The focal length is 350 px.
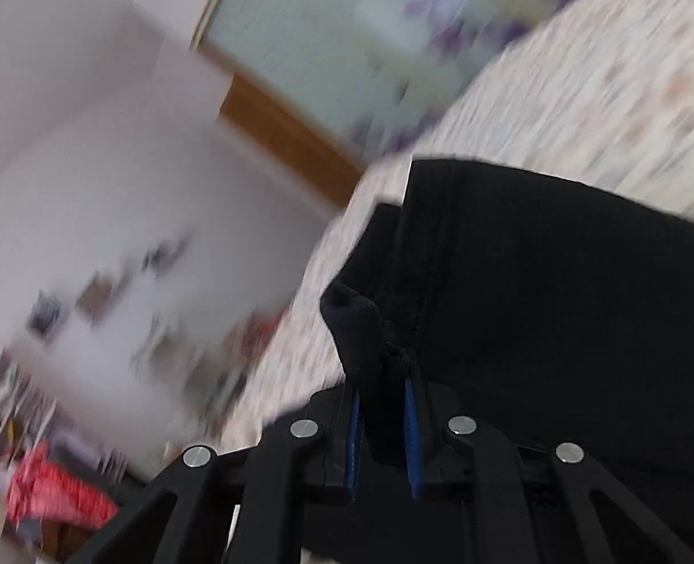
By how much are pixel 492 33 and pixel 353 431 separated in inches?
83.78

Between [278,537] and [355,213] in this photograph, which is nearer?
[278,537]

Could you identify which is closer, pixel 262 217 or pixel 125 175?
pixel 125 175

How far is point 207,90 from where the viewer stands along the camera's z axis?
2.97 meters

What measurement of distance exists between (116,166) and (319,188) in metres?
2.03

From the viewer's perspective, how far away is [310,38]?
73.99 inches

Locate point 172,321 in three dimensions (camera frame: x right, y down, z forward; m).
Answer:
(-1.168, 0.269, 2.124)

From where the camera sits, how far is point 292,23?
5.995 ft

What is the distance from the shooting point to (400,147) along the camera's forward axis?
2.27 m

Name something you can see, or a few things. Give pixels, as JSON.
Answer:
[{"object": "pants", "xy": [582, 356]}, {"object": "bedspread", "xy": [667, 72]}]

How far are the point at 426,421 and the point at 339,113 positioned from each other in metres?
2.47

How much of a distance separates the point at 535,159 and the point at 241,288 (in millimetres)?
2646

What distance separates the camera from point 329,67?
2.00 metres

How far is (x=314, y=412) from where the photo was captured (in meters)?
0.09

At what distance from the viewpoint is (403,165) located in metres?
1.09

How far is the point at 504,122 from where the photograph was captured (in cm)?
63.8

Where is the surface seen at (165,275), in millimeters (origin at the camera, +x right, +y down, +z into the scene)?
(-1404, -38, 2441)

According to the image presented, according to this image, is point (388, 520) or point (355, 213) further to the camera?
point (355, 213)
